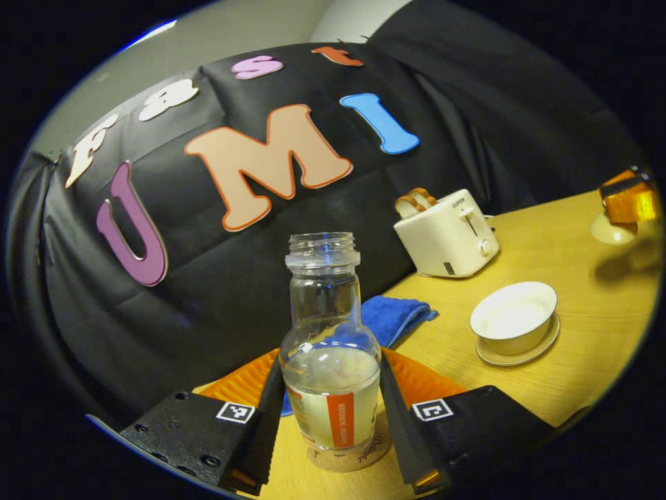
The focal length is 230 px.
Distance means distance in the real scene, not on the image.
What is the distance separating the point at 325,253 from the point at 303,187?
0.435 metres

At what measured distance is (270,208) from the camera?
1.558 ft

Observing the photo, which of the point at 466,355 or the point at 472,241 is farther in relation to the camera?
the point at 472,241

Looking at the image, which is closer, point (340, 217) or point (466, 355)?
point (466, 355)

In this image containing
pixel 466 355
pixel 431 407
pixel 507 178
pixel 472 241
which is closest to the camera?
pixel 431 407

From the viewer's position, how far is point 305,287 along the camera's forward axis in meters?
0.106

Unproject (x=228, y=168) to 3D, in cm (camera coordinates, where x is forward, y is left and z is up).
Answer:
(46.0, 25.0, 22.3)

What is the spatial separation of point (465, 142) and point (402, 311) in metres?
0.519

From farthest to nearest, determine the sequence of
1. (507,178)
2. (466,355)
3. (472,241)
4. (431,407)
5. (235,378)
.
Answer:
1. (507,178)
2. (472,241)
3. (466,355)
4. (235,378)
5. (431,407)

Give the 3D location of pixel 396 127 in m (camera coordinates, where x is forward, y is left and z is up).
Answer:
(0.520, -0.178, 0.392)

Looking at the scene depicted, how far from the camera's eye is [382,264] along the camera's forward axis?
1.738ft

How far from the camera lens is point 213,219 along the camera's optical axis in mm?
458

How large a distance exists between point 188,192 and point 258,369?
0.522m

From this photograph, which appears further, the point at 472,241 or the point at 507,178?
the point at 507,178

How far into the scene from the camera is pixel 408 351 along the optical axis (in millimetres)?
264

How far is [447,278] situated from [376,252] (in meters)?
0.185

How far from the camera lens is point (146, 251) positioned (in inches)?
16.29

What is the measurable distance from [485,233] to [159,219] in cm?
73.2

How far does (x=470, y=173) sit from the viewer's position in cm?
48.6

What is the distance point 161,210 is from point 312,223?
396 mm

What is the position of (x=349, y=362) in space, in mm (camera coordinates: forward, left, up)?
(100, -9, -65)

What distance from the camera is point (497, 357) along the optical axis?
12.7cm

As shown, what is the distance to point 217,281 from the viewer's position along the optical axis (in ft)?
1.510
